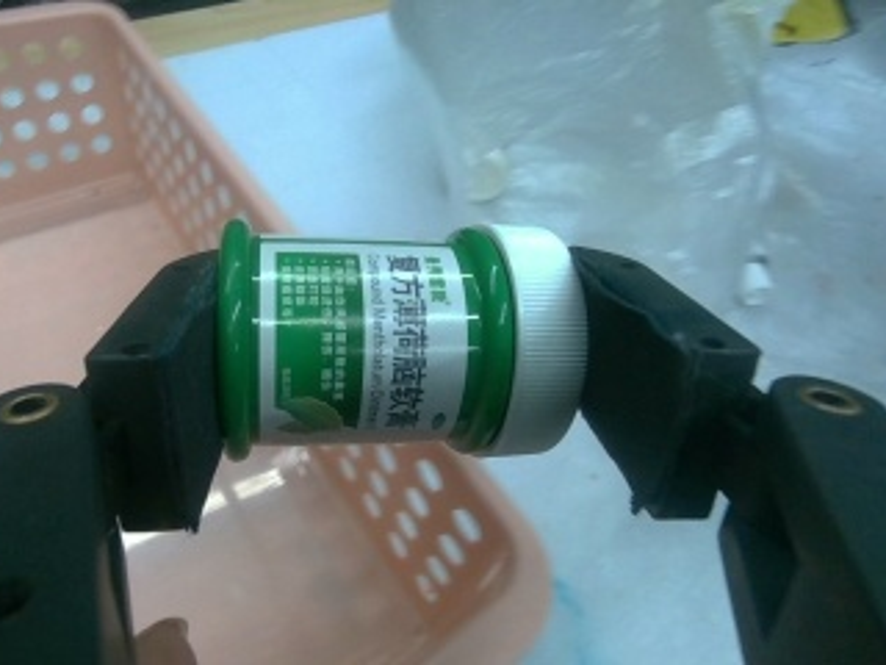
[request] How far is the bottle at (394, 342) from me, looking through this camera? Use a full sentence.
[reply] The bottle at (394, 342) has a depth from the camera of 82 millimetres.
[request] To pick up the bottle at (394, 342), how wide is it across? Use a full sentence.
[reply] The bottle at (394, 342) measures 30 millimetres across.
